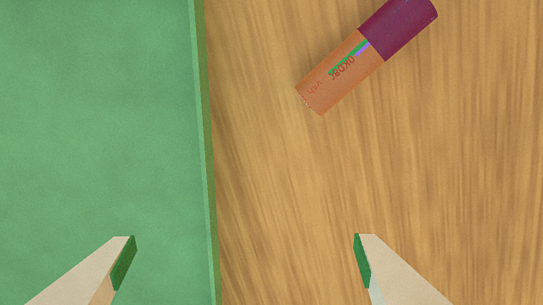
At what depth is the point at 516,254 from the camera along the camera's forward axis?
0.807ft

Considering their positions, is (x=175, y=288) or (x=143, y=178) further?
(x=175, y=288)

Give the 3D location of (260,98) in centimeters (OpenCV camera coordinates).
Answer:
(-0.6, -2.9, 20.2)

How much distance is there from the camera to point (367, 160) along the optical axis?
0.712 feet

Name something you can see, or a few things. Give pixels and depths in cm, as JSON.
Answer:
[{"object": "battery", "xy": [364, 52], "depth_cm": 17.0}, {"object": "tray", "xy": [107, 146], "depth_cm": 21.3}]

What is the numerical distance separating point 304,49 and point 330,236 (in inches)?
4.82

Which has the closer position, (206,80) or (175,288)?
(206,80)

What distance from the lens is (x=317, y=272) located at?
10.08 inches

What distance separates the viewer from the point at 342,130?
0.685 feet

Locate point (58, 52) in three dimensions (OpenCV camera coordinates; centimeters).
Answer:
(-11.0, -5.1, 19.0)

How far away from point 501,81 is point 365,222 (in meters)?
0.111

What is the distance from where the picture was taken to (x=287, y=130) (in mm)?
210

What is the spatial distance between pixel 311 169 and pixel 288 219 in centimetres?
3.9

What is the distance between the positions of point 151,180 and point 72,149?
1.88 inches

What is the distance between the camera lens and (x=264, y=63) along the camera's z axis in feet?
0.633

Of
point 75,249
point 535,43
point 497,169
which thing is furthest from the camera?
point 75,249

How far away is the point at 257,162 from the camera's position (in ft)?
0.718

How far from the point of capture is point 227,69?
0.195 meters
